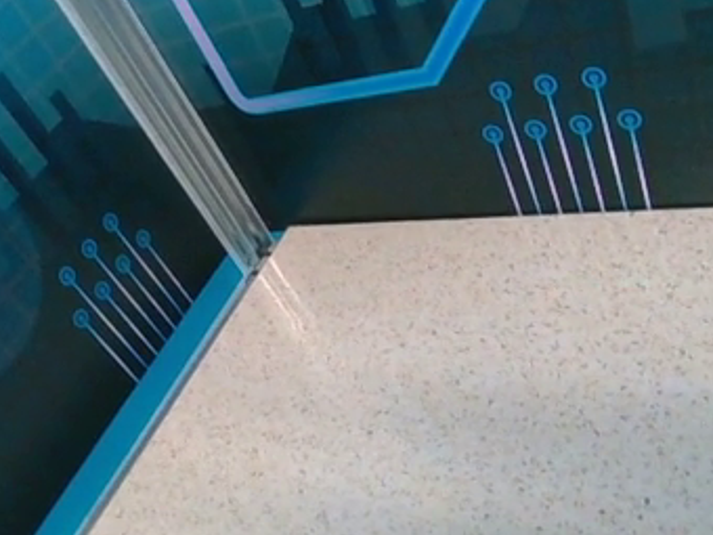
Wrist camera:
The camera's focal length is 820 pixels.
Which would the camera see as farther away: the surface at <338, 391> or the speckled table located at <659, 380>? The farther one is the surface at <338, 391>.
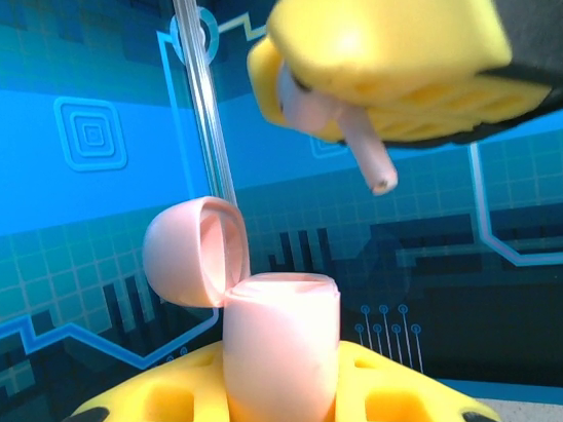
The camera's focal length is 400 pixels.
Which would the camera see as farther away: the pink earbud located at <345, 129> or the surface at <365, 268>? The farther one is the surface at <365, 268>.
